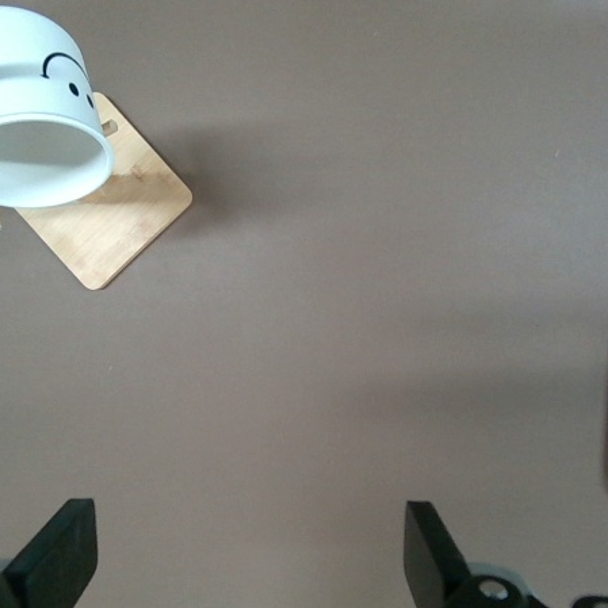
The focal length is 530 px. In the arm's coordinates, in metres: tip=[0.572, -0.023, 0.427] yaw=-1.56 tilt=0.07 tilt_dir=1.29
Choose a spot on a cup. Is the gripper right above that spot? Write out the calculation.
Cup: pixel (23, 117)
Where the gripper would land: (299, 359)
Gap right in the image ≈ -0.141 m
Gap up in the image ≈ 0.176 m
Image right, in the arm's axes = (cos(yaw), sin(yaw)) = (cos(-1.56), sin(-1.56)) = (0.011, -1.000)
Image up, in the arm's axes = (-sin(yaw), cos(yaw)) = (1.000, 0.011)
Move = gap right * image right + gap up * image up = -0.141 * (0.011, -1.000) + 0.176 * (1.000, 0.011) = (0.174, 0.143) m
Goal = tip + move = (0.572, -0.023) + (0.174, 0.143) = (0.746, 0.120) m
Length of the move = sqrt(0.174^2 + 0.143^2) = 0.225 m
Lined up (within 0.02 m)? 0.225 >= 0.02, so no
